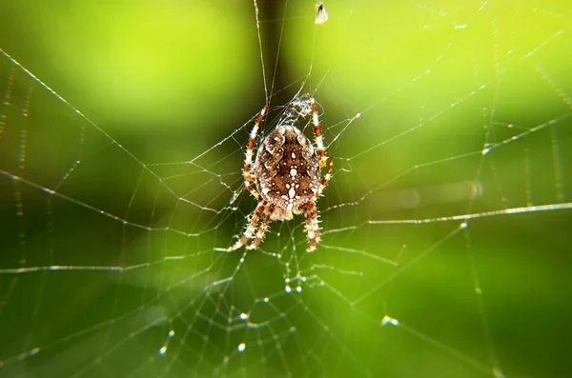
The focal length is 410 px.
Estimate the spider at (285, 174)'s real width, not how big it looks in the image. 0.5 inches
